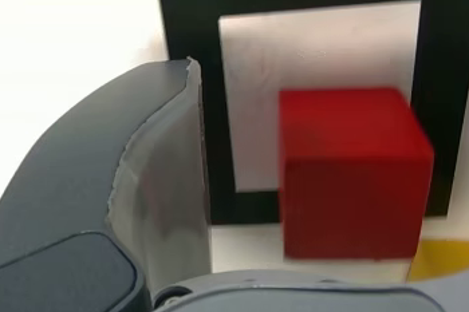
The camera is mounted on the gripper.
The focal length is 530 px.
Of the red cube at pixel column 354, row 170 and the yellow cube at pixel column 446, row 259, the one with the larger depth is the yellow cube.
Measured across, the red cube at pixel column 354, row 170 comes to 0.041 m.
